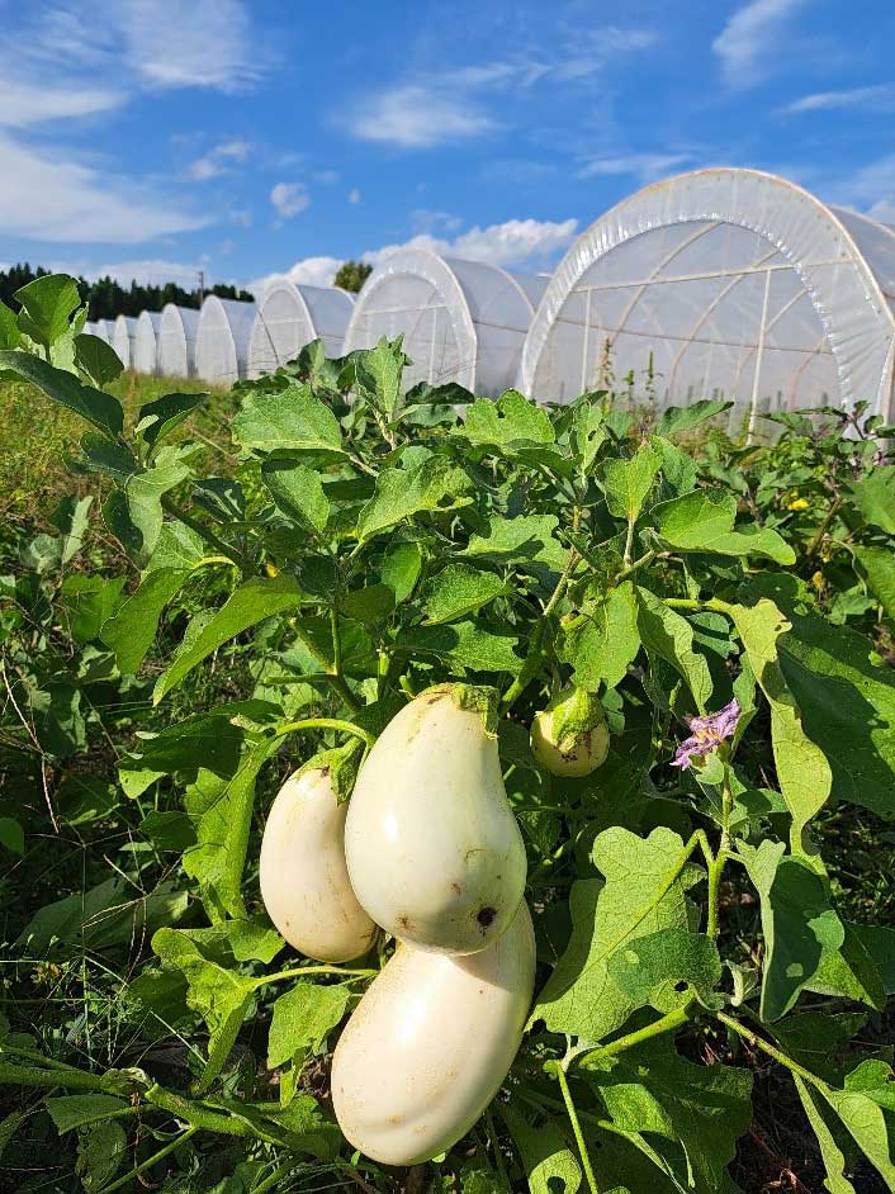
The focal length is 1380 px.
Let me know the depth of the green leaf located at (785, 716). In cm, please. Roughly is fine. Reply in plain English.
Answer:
Seen from the camera, the green leaf located at (785, 716) lies at a depth of 69 cm.
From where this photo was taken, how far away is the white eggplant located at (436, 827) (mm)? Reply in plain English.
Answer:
The distance between the lens and the white eggplant located at (436, 827) is 701 mm.
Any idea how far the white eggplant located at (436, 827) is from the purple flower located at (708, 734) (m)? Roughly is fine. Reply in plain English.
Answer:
The Euclidean distance from the white eggplant located at (436, 827) to the purple flower located at (708, 734) measures 0.16 m.
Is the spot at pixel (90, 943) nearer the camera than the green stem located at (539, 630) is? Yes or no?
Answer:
no
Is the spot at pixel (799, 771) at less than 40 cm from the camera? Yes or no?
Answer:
no
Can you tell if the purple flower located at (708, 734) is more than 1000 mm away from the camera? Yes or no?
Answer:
no
